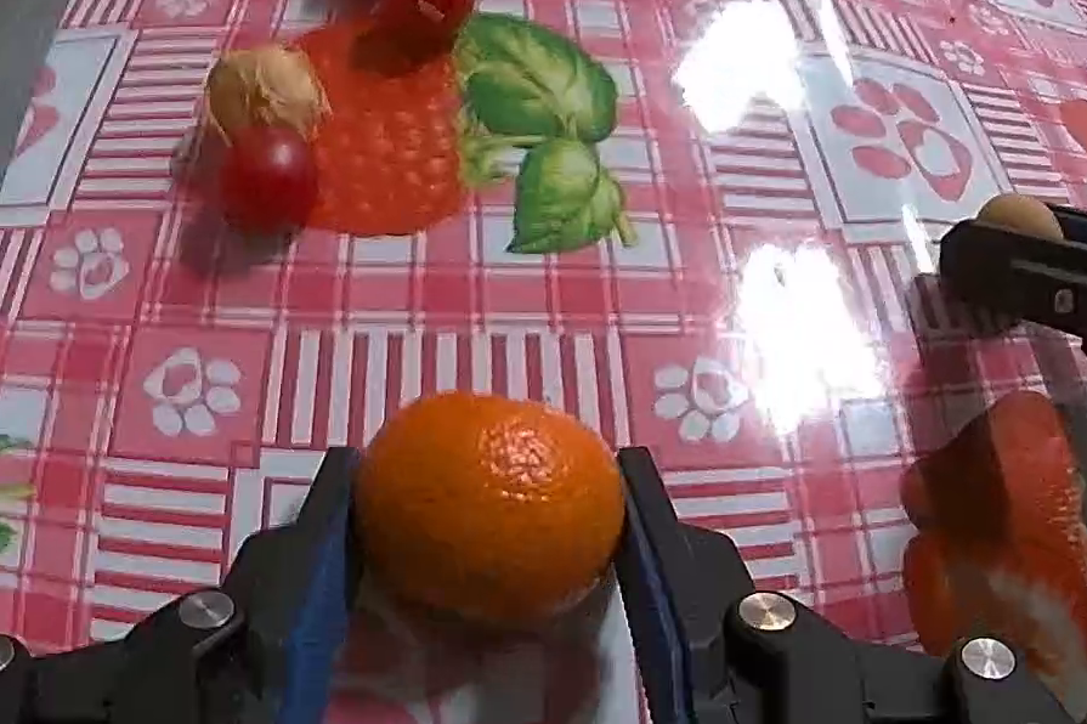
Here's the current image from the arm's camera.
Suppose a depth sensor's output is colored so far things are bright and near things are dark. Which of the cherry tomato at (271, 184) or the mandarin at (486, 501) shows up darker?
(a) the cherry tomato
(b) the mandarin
b
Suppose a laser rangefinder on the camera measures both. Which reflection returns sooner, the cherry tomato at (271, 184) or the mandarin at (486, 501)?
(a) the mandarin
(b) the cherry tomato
a
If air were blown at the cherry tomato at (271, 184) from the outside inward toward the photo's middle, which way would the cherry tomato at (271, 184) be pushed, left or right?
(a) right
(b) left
a
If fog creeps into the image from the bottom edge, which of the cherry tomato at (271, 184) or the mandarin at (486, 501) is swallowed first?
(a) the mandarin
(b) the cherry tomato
a
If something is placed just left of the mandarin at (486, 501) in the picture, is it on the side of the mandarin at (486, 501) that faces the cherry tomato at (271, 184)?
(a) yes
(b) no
a
